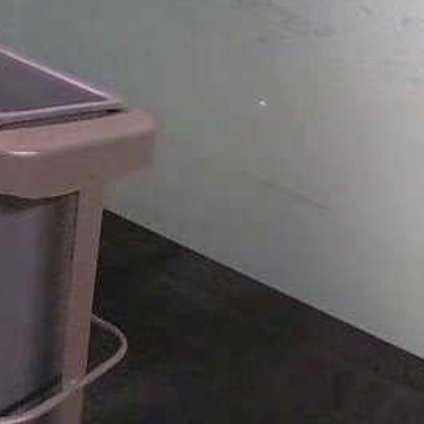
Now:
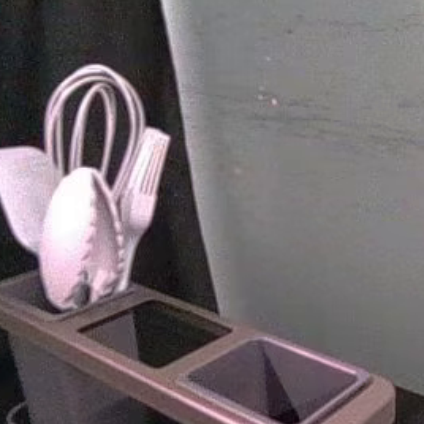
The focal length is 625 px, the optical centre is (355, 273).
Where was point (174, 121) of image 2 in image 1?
out of view
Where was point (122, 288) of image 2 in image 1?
out of view
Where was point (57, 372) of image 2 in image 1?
out of view
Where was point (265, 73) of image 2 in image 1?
out of view
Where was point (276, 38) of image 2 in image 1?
out of view
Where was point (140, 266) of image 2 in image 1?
out of view
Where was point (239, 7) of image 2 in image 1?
out of view
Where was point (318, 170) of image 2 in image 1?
out of view
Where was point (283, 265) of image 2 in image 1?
hidden
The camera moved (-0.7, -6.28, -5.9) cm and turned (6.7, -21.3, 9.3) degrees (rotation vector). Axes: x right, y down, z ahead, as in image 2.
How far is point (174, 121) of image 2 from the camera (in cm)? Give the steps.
In image 1: out of view, so can't triangulate
Depth by eye ≈ 94.9 cm
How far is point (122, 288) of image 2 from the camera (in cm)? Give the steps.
In image 1: out of view, so can't triangulate
Depth by eye ≈ 32.7 cm
